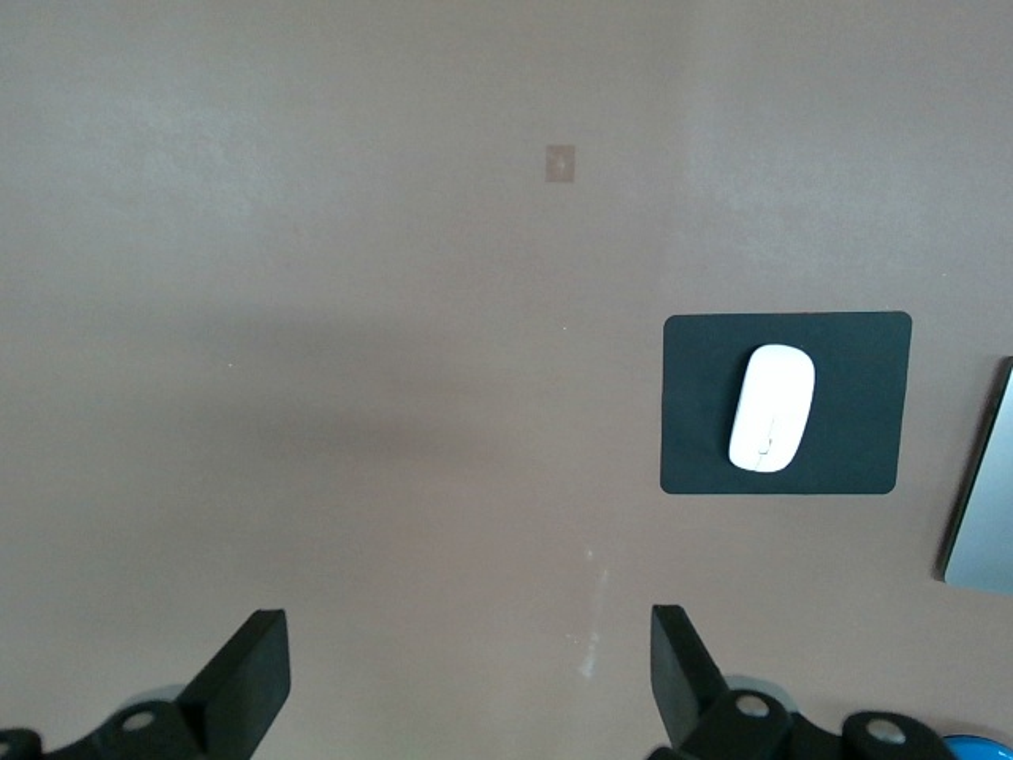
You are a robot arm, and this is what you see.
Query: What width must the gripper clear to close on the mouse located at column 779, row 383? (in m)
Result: Around 0.058 m
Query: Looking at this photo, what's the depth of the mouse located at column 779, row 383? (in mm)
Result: Around 509 mm
